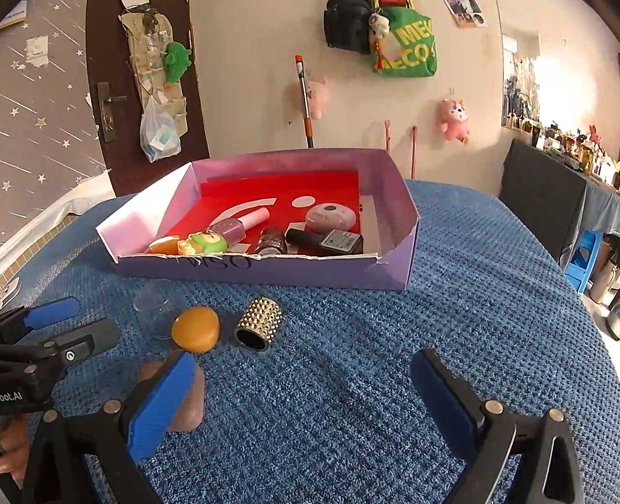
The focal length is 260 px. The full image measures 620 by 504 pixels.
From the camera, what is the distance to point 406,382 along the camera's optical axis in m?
0.14

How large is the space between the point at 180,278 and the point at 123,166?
3.072 feet

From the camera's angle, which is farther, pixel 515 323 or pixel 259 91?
pixel 259 91

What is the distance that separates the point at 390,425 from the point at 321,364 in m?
0.06

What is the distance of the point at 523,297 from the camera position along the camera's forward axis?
7.23 inches

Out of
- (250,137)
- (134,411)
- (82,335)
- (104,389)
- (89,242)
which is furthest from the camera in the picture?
(250,137)

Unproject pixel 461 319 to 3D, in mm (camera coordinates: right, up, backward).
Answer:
(118, -49, -175)

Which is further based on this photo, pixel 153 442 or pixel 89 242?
pixel 89 242

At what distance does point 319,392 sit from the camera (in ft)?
0.46

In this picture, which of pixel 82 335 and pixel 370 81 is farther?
pixel 370 81

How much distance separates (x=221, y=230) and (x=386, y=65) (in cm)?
117.9

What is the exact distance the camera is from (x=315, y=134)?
1.34 metres

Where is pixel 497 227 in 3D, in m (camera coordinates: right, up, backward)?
(0.257, 0.040, -0.293)

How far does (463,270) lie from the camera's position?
0.732ft

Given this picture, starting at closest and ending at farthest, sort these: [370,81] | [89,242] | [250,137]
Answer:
[89,242] < [370,81] < [250,137]

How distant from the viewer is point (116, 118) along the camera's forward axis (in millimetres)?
730

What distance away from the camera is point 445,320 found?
17.6 cm

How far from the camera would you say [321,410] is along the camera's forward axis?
5.11 inches

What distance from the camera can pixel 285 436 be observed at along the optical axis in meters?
0.12

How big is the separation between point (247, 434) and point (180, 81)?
5.099 ft

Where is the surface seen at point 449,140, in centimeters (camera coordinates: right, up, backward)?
(75.8, 62.3, -119.3)

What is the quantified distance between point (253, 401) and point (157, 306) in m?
0.14

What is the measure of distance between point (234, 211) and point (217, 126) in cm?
133.1
